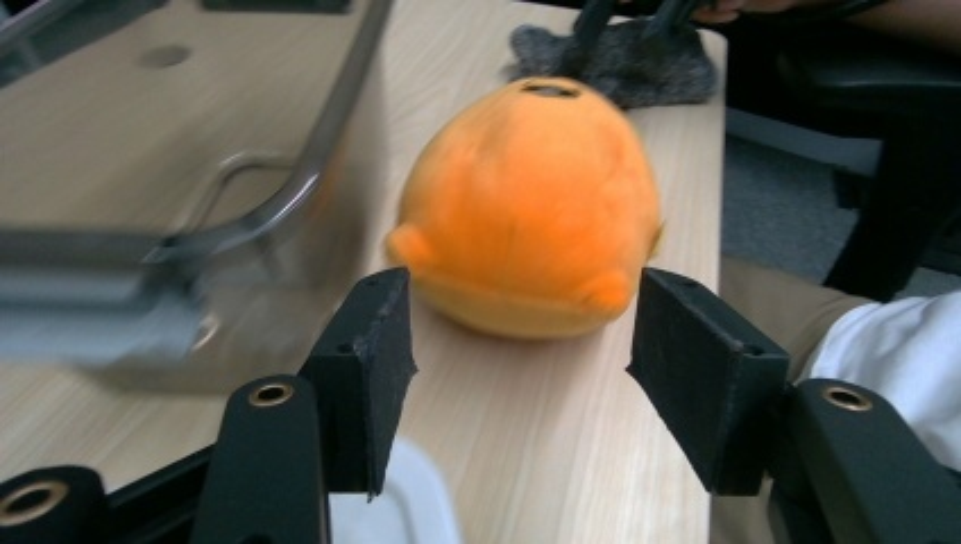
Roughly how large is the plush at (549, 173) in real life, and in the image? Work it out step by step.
Physical size ≈ 12.7 cm
Opposite edges: (479, 330), (588, 88)
Apparent size = √((588 - 479)² + (330 - 88)²) = 265 px
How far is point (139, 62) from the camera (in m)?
0.374
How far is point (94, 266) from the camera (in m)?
0.134
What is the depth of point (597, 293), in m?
0.201
